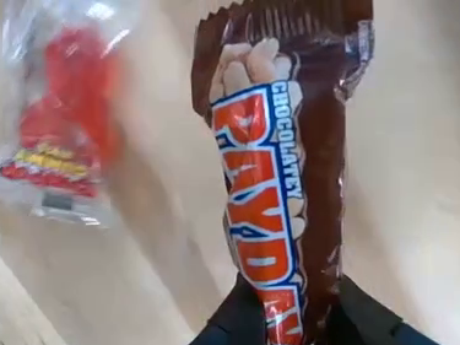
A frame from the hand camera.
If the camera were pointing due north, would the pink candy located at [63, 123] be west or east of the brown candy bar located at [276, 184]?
West

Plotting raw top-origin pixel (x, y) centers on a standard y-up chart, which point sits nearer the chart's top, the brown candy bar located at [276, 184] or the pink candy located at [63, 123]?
The brown candy bar

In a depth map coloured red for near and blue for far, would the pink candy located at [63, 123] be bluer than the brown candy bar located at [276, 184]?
Yes

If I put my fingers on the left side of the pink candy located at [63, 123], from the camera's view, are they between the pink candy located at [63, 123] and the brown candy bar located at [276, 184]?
No

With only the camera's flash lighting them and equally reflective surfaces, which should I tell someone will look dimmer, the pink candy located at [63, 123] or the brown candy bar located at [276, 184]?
The pink candy

